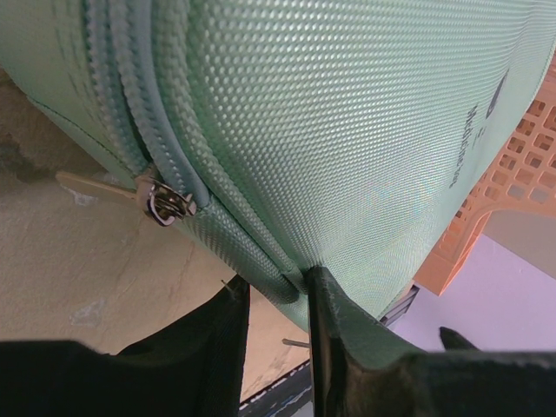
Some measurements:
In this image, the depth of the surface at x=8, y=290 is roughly 152 mm.
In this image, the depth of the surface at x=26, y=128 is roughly 129 mm.
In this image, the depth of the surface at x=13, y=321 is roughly 161 mm.
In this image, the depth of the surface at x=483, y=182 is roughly 401 mm.
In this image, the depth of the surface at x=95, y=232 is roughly 168 mm.
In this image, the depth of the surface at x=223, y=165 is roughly 91 mm.
